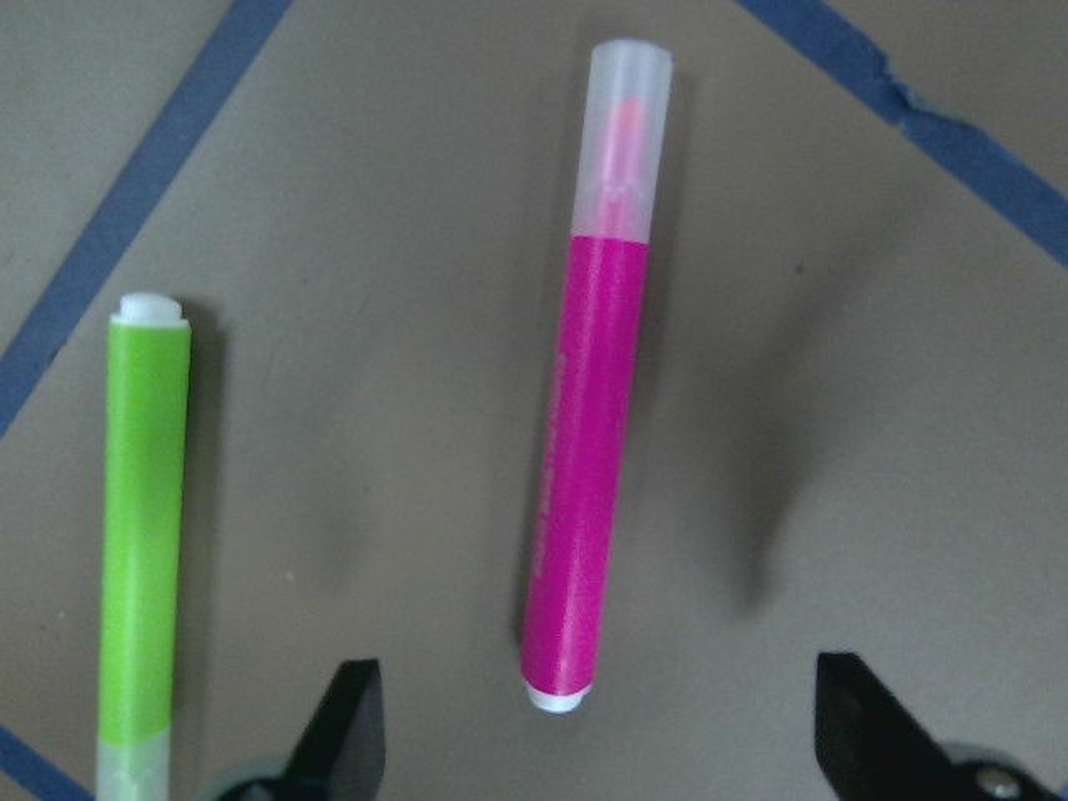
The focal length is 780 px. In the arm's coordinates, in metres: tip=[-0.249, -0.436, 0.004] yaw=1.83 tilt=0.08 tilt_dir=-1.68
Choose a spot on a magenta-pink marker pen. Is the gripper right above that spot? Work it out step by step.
Magenta-pink marker pen: at (628, 90)
Where the gripper would land: (594, 679)
Gap right in the picture ~ 0.008 m
Gap up in the picture ~ 0.116 m
Picture right, in the arm's axes = (cos(yaw), sin(yaw)) = (cos(1.83), sin(1.83)) = (-0.256, 0.967)
Picture up, in the arm's axes = (-sin(yaw), cos(yaw)) = (-0.967, -0.256)
Move = gap right * picture right + gap up * picture up = 0.008 * (-0.256, 0.967) + 0.116 * (-0.967, -0.256) = (-0.114, -0.022) m
New position = tip + move = (-0.249, -0.436) + (-0.114, -0.022) = (-0.363, -0.458) m
Distance to move = sqrt((-0.114)**2 + (-0.022)**2) = 0.116 m
Lined up (within 0.02 m)? 0.116 >= 0.02, so no
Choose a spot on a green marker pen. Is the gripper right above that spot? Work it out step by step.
Green marker pen: at (146, 332)
Where the gripper would land: (594, 679)
Gap right in the picture ~ -0.087 m
Gap up in the picture ~ 0.074 m
Picture right, in the arm's axes = (cos(yaw), sin(yaw)) = (cos(1.83), sin(1.83)) = (-0.256, 0.967)
Picture up, in the arm's axes = (-sin(yaw), cos(yaw)) = (-0.967, -0.256)
Move = gap right * picture right + gap up * picture up = -0.087 * (-0.256, 0.967) + 0.074 * (-0.967, -0.256) = (-0.049, -0.103) m
New position = tip + move = (-0.249, -0.436) + (-0.049, -0.103) = (-0.298, -0.539) m
Distance to move = sqrt((-0.049)**2 + (-0.103)**2) = 0.114 m
Lined up (within 0.02 m)? 0.114 >= 0.02, so no
